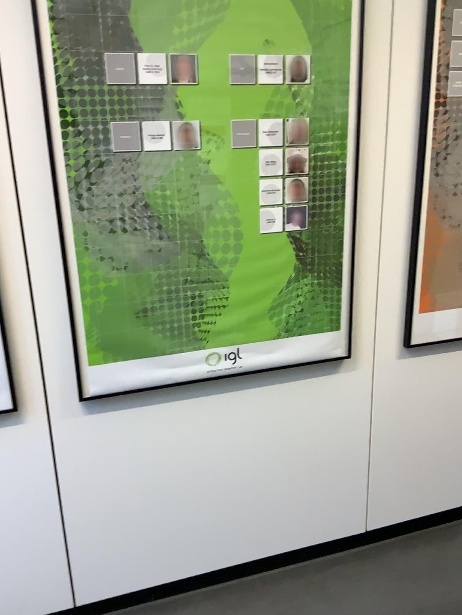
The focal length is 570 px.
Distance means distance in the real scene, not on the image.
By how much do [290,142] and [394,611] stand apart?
161 cm

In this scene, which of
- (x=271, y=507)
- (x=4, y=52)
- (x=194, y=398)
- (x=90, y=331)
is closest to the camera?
(x=4, y=52)

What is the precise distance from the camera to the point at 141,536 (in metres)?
1.94

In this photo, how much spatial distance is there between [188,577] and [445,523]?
109cm

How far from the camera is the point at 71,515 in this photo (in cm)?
183

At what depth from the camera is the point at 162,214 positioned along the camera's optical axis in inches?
64.0

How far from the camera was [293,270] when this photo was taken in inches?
71.3

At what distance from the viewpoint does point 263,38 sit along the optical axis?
62.3 inches

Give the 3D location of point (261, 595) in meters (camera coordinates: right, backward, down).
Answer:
(0.11, -2.04, 1.04)

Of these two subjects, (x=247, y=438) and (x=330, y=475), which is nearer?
(x=247, y=438)

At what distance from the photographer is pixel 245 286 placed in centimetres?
177

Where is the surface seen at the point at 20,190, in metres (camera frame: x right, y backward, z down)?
(-0.56, -1.51, -0.31)

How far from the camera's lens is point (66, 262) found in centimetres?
160

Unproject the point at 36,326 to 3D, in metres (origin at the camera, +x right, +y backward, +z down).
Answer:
(-0.56, -1.63, 0.05)

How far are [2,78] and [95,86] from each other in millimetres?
229

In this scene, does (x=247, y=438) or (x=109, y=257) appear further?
(x=247, y=438)

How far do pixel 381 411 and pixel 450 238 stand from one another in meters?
0.68

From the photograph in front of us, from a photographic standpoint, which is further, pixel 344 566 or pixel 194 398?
pixel 344 566

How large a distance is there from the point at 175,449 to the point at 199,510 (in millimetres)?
270

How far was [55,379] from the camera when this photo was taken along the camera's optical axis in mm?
1687

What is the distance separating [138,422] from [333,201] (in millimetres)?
936

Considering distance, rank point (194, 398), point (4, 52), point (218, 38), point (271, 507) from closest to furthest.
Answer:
point (4, 52)
point (218, 38)
point (194, 398)
point (271, 507)

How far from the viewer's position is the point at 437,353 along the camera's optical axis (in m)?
2.11
